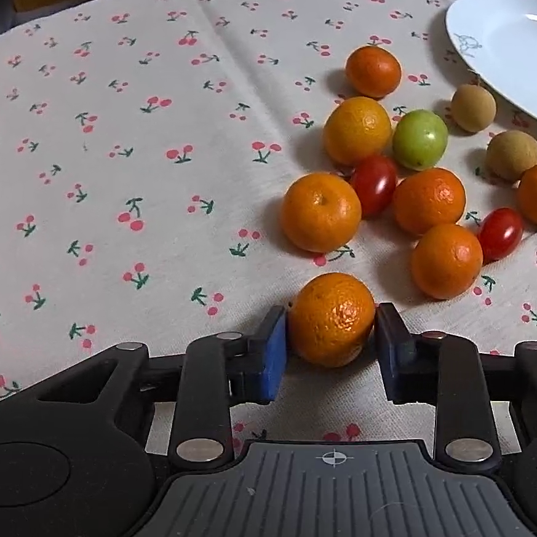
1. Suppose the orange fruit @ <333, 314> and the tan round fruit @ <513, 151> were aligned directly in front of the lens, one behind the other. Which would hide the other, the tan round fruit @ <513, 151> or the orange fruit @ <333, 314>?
the orange fruit
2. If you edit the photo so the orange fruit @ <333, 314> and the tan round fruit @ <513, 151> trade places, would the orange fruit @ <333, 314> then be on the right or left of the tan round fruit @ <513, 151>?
right
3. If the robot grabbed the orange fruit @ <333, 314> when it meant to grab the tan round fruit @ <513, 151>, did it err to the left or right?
left
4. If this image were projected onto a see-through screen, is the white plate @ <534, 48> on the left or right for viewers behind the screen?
left
